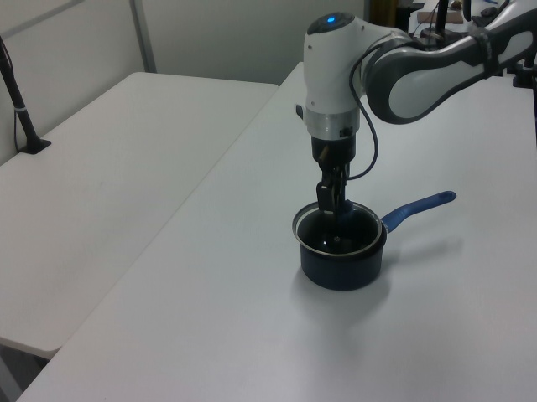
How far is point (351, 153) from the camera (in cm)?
84.8
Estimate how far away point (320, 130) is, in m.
0.809
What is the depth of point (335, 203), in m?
0.893
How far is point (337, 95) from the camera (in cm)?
77.1
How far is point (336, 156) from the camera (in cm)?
83.8
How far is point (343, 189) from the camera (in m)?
0.950
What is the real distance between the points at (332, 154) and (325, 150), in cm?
1.4
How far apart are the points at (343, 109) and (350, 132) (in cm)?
4.0
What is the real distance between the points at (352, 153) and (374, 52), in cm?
17.8
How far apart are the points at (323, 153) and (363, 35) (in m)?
0.196
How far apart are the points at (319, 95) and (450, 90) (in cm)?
18.9
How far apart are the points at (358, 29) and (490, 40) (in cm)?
17.7
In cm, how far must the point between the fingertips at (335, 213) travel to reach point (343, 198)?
3.2
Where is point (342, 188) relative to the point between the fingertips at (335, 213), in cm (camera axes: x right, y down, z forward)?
1.4, -4.7, 0.0
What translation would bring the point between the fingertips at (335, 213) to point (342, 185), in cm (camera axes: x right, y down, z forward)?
1.3, -5.1, -1.0
